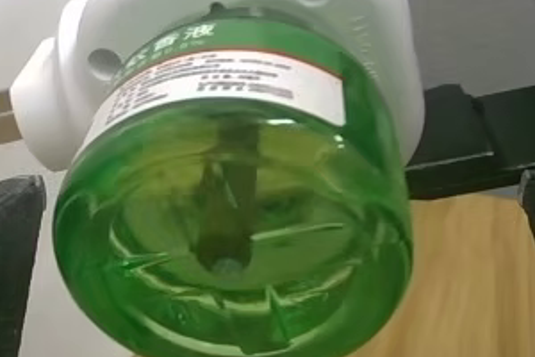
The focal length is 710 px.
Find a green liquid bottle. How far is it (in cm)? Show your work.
Pixel: (234, 216)
Opposite edges: (59, 198), (407, 198)
Size in pixels = 407 - 59 = 348 px
True size ≈ 4.2 cm
Distance = focal length · true size / size in pixels = 710 · 4.2 / 348 = 8.6 cm
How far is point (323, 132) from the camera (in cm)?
8.0
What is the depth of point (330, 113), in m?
0.08
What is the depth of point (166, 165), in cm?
8.3
